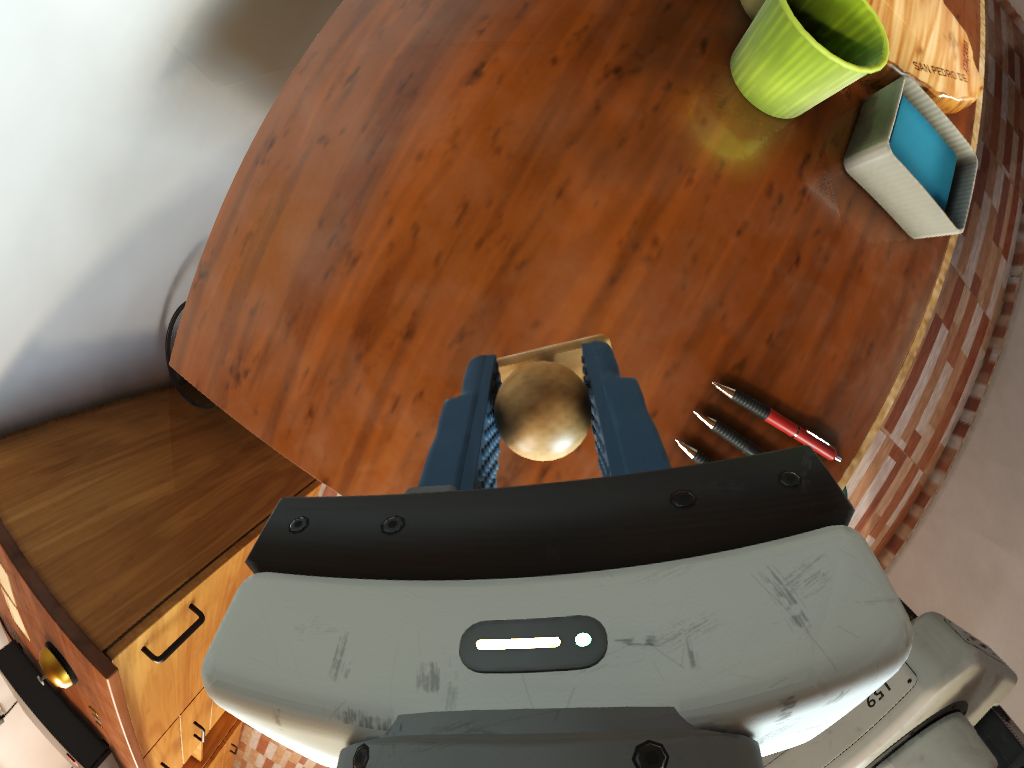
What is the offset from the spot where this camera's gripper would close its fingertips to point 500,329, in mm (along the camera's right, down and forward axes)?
(-19, -32, 129)

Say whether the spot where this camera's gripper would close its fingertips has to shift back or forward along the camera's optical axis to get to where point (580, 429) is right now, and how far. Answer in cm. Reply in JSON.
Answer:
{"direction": "back", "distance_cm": 3.4}

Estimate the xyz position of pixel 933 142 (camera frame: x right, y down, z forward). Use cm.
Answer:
(33.1, -19.0, 18.8)

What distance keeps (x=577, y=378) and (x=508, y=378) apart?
2.1 cm

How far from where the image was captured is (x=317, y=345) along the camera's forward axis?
1.005 feet

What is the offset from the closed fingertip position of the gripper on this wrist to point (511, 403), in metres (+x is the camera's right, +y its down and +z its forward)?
(-0.011, 0.010, -0.035)

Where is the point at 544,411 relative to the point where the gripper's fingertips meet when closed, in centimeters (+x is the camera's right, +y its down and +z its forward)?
(-0.2, 1.2, -3.9)

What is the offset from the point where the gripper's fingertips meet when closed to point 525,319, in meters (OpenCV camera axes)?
(-0.002, -0.038, 0.126)

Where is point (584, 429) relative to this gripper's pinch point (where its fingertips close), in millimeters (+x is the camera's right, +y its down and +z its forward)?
(11, 18, -33)

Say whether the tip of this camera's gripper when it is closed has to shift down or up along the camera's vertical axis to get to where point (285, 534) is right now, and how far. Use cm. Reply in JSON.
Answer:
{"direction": "down", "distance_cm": 3.4}

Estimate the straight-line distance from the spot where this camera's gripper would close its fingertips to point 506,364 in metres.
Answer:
0.024

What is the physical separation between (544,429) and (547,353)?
62 millimetres

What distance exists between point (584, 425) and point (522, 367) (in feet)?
0.087

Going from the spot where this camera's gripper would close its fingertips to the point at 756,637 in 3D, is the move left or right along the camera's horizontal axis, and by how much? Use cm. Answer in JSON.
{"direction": "right", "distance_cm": 2.0}

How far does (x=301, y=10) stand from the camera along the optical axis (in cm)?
66.3

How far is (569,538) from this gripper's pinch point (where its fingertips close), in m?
0.103

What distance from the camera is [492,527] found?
2.75 inches

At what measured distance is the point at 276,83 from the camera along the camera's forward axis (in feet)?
2.532

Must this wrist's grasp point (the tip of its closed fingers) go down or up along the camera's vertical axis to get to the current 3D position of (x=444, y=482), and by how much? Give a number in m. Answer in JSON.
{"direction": "down", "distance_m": 0.028}

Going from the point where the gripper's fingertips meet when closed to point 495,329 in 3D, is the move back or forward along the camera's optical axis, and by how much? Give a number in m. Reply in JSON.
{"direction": "forward", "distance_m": 0.129}
